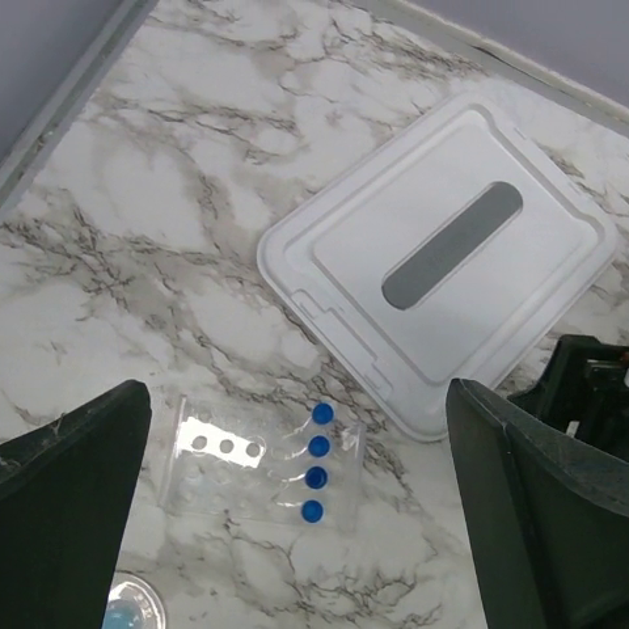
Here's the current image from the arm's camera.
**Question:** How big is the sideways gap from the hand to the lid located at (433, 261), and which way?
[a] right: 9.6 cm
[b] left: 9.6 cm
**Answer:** a

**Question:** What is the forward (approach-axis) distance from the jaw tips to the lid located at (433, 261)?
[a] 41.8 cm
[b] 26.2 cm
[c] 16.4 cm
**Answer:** b

